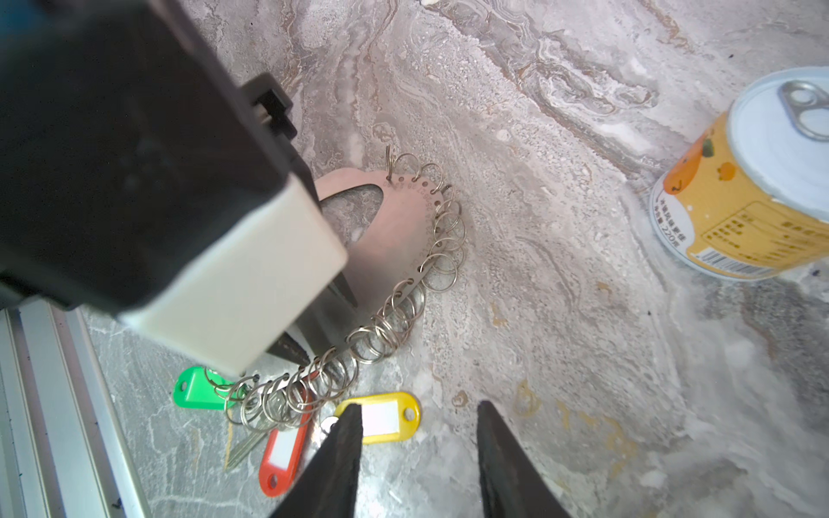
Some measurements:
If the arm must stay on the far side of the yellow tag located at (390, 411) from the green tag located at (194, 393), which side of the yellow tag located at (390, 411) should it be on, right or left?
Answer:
right
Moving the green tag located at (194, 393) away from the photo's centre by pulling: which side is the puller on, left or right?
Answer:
left
